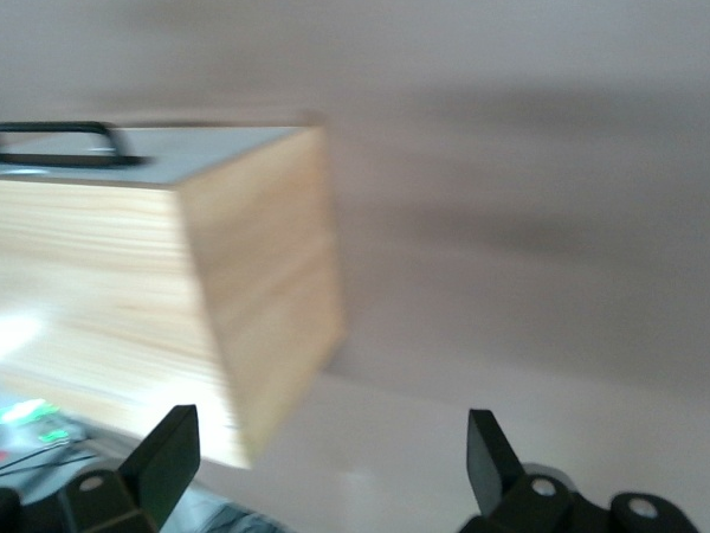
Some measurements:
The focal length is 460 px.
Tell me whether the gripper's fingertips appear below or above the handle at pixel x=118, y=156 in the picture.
In the picture, the gripper's fingertips are below the handle at pixel x=118, y=156.

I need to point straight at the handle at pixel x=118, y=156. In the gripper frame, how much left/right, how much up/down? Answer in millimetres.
It's 172mm to the left and 108mm up.

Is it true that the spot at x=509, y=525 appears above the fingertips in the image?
No.

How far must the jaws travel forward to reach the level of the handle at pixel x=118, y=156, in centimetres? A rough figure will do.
19cm ahead.

